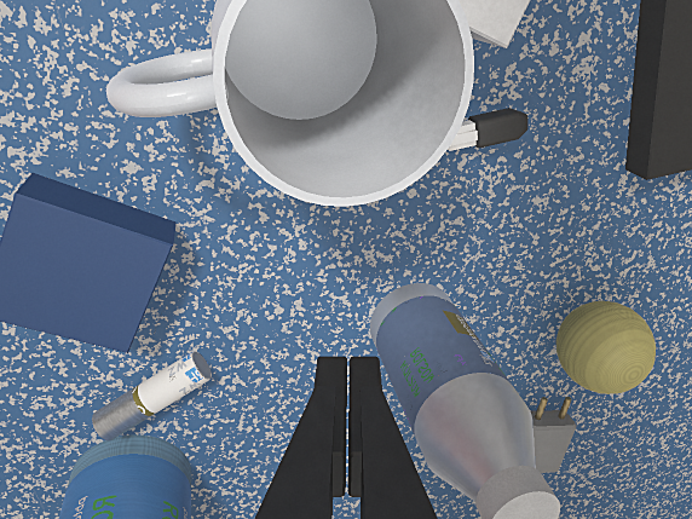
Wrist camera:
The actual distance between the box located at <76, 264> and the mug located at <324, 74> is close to 14 centimeters.
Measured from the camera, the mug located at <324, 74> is 27 centimeters away.
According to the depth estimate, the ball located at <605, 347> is 33 centimeters from the camera.
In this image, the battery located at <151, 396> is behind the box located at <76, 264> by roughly 5 centimeters.
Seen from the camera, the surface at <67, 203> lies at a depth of 25 centimeters.
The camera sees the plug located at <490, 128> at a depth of 29 centimeters.
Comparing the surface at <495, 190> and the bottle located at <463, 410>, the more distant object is the surface at <495, 190>.
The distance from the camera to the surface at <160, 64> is 22 centimeters.
